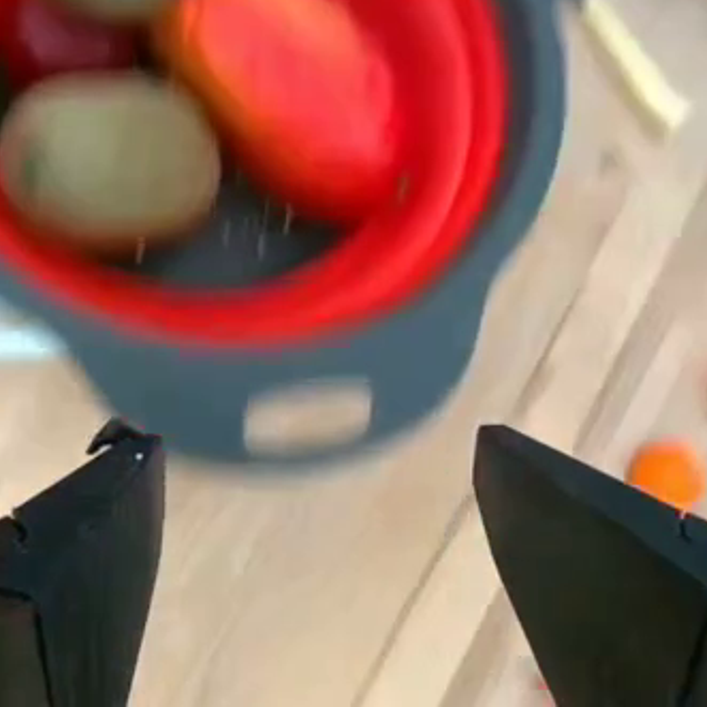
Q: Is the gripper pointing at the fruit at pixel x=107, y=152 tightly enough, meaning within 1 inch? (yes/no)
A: no
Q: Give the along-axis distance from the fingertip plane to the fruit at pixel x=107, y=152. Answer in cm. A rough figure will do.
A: 9
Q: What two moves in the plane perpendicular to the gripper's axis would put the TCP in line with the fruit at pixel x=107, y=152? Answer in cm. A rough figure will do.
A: left: 5, up: 4
